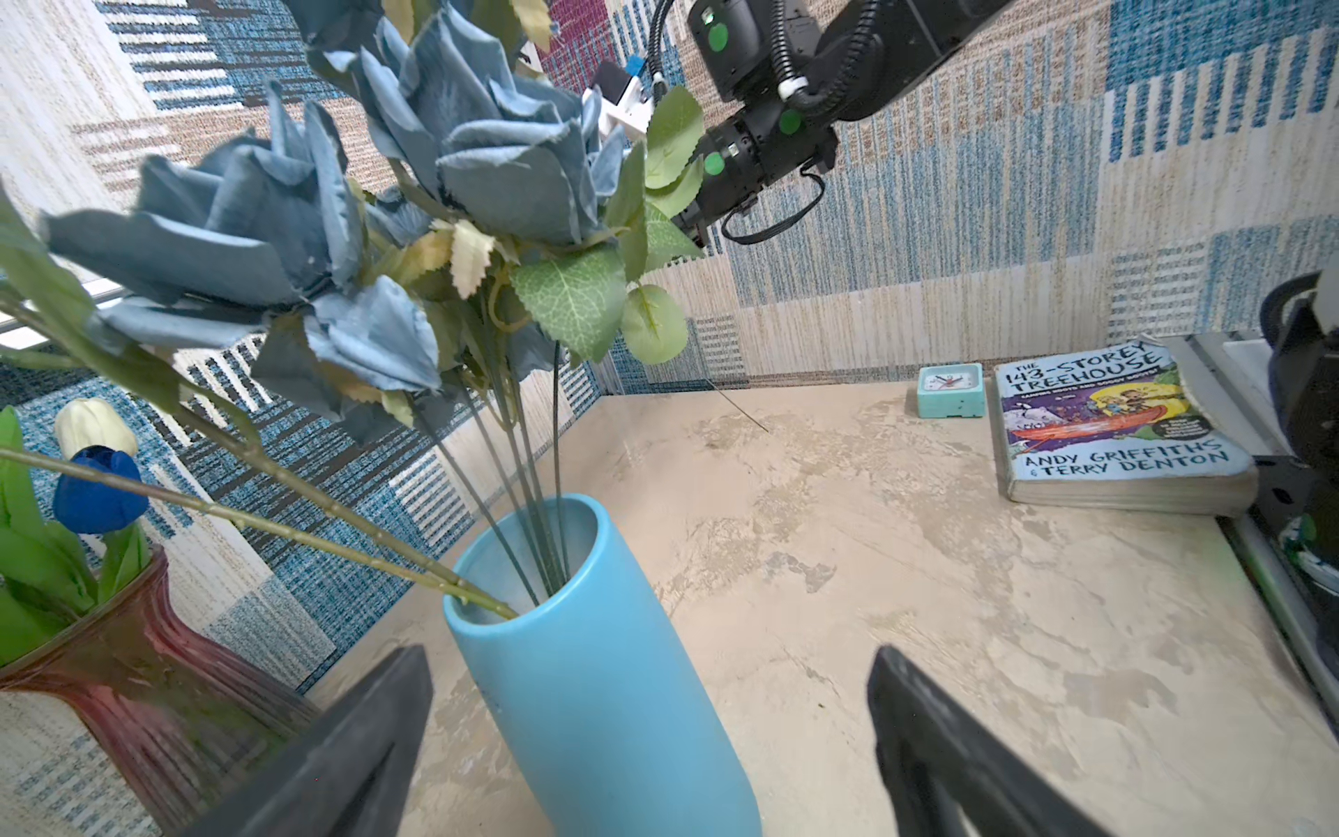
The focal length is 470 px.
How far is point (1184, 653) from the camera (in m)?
0.271
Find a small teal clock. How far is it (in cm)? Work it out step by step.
Position in the image: (950, 390)
Endpoints: (950, 364), (951, 416)
Apparent span = √((951 − 950)² + (416 − 364)²) = 52 px
Physical span ≈ 6.0 cm
Distance from the camera = focal length × physical span / apparent span = 470 × 6.0 / 52 = 54.2 cm
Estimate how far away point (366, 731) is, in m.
0.073
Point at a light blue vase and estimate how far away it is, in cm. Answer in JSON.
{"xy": [597, 702], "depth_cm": 16.8}
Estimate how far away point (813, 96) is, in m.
0.297
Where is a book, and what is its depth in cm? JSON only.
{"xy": [1109, 437], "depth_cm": 38.4}
